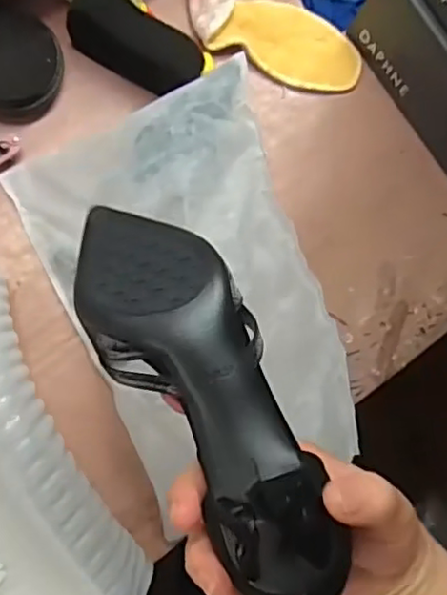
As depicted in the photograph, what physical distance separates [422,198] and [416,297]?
9.8 cm

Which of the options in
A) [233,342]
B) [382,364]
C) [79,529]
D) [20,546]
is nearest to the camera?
[233,342]

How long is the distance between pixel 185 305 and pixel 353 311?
1.125 feet

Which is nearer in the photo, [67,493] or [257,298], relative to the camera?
[67,493]

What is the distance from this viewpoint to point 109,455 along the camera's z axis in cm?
54.9

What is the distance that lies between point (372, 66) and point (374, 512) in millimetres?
506

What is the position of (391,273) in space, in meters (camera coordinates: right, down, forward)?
(0.155, -0.021, 0.635)

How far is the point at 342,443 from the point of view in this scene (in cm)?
55.8

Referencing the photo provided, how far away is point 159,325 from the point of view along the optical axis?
0.994 ft

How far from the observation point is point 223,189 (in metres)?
0.532

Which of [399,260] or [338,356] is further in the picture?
[399,260]

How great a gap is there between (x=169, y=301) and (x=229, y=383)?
4.7 cm

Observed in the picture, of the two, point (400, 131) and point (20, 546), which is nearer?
point (20, 546)

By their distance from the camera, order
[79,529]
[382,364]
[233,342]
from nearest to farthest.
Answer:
[233,342]
[79,529]
[382,364]

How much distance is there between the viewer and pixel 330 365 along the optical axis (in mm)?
548

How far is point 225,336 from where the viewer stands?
0.303 meters

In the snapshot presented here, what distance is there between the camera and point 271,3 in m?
0.645

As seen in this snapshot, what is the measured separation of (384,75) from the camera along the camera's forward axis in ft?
2.185

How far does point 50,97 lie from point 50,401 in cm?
27.8

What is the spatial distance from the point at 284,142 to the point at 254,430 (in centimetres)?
40.8

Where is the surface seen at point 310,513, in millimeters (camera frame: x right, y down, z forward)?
(37, 92, 275)

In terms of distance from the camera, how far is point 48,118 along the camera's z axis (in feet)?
1.951

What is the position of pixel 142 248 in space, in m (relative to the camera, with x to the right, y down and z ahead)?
(-0.042, -0.025, 0.334)
